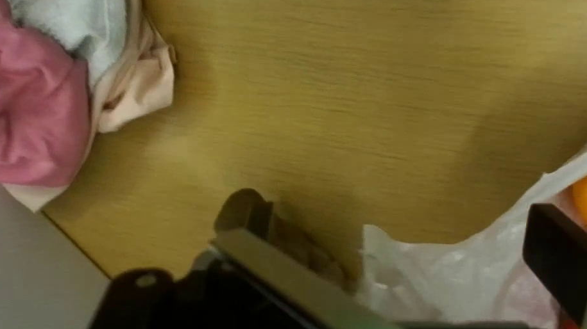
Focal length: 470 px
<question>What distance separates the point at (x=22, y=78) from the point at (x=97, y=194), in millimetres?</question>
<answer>Around 144 millimeters.</answer>
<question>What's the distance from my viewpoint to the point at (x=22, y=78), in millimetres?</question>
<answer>Around 324 millimeters.</answer>
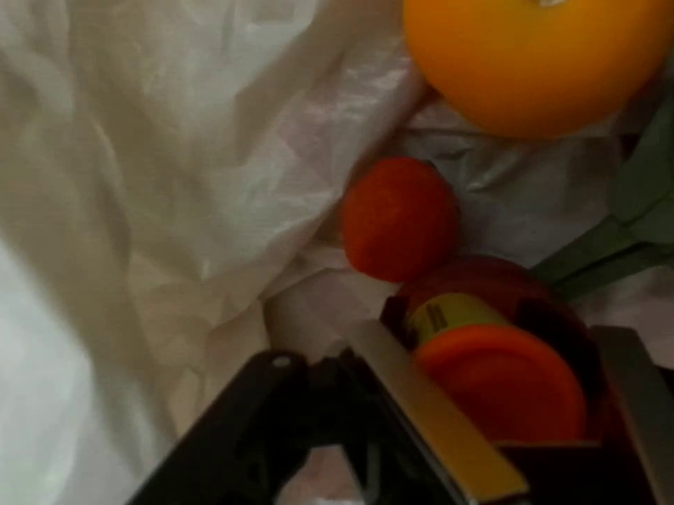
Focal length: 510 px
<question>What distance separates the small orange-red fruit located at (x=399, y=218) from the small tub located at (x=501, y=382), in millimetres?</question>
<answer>Around 92 millimeters.</answer>
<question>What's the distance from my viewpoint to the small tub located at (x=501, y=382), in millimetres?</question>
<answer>Around 106 millimeters.</answer>
